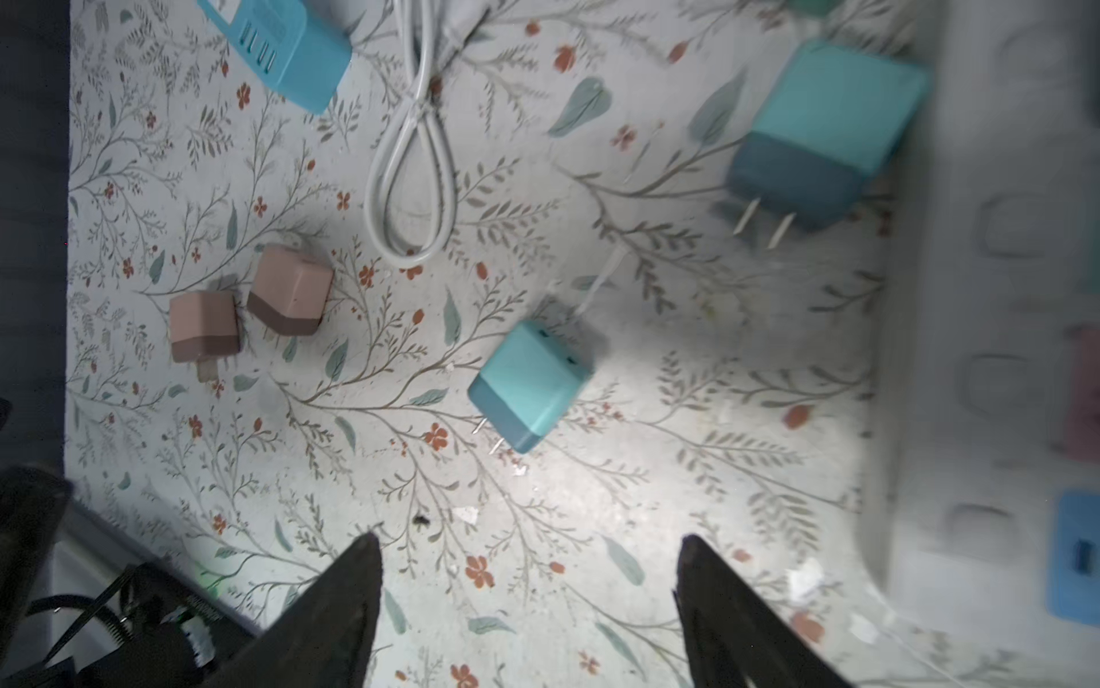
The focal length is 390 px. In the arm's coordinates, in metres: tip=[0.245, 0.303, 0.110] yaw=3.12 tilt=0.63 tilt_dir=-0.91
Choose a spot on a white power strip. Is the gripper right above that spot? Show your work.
White power strip: at (981, 299)
Spot straight below the gripper: (612, 448)
Gap right in the image ≈ 0.115 m
Gap up in the image ≈ 0.059 m
Image right, in the arm's axes = (cos(yaw), sin(yaw)) = (cos(3.12), sin(3.12)) = (-1.000, 0.022)
Image up, in the arm's axes = (-sin(yaw), cos(yaw)) = (-0.022, -1.000)
Move = gap right × image right + gap up × image up = 0.115 × (-1.000, 0.022) + 0.059 × (-0.022, -1.000) = (-0.116, -0.056) m
Target = tip + move = (0.245, 0.303) + (-0.116, -0.056) = (0.129, 0.247) m
Distance to move = √((-0.116)² + (-0.056)²) = 0.129 m
Lined up (within 0.02 m)? 0.129 ≥ 0.02, so no
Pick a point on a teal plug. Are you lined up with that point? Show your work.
Teal plug: at (531, 385)
Spot straight below the gripper: (612, 448)
Gap right in the image ≈ -0.030 m
Gap up in the image ≈ 0.029 m
Image right, in the arm's axes = (cos(yaw), sin(yaw)) = (cos(3.12), sin(3.12)) = (-1.000, 0.022)
Image up, in the arm's axes = (-sin(yaw), cos(yaw)) = (-0.022, -1.000)
Move = gap right × image right + gap up × image up = -0.030 × (-1.000, 0.022) + 0.029 × (-0.022, -1.000) = (0.029, -0.030) m
Target = tip + move = (0.245, 0.303) + (0.029, -0.030) = (0.274, 0.273) m
Distance to move = √(0.029² + (-0.030)²) = 0.042 m
Lined up (within 0.02 m)? 0.042 ≥ 0.02, so no
